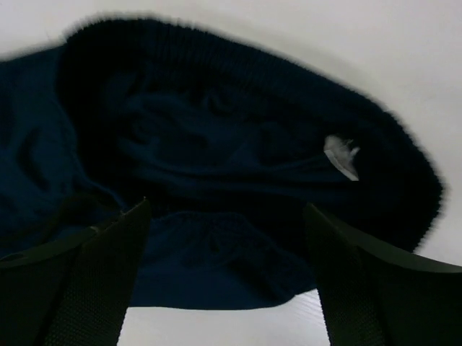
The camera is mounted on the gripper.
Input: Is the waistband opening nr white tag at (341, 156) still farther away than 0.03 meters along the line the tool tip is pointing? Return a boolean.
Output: true
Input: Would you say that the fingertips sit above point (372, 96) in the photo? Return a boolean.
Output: false
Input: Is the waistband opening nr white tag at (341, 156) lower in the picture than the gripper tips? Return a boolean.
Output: false
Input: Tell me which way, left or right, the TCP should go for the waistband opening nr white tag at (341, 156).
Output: right
